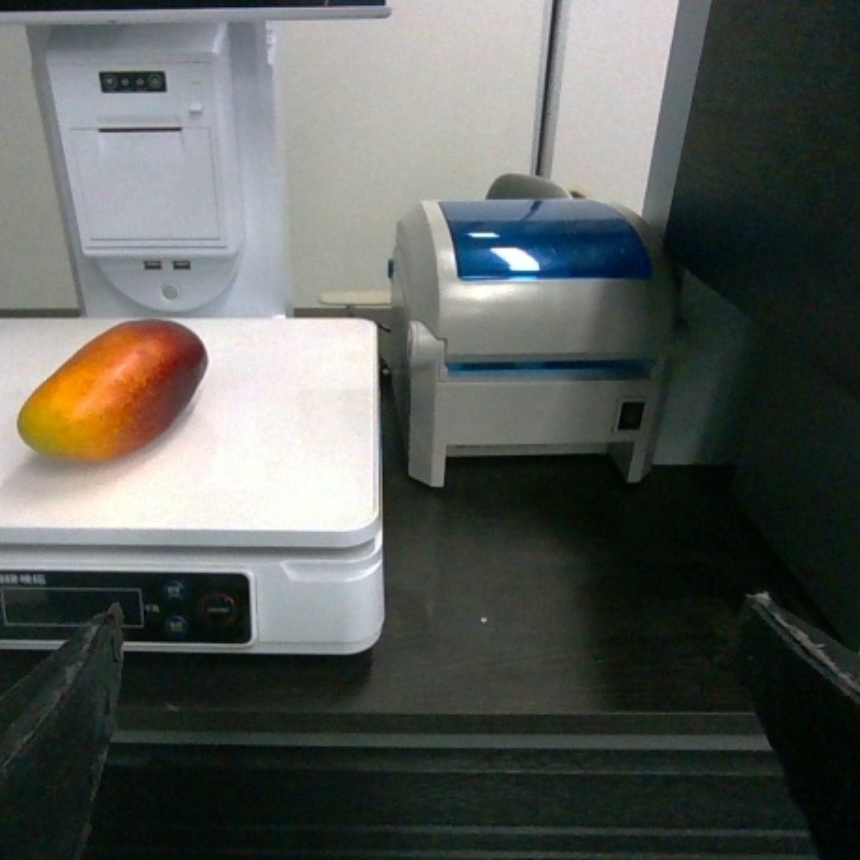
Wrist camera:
> Tell me whether the dark red mango at column 116, row 390 is left or right of the end effector. Use a full sentence.
To reach the dark red mango at column 116, row 390, the hand has to go left.
> Along the approach direction, how far is the dark red mango at column 116, row 390 past the fingertips in cm? A rough figure will do. Use a full sentence.
The fingertips would draw level with the dark red mango at column 116, row 390 after a forward move of 26 centimeters.
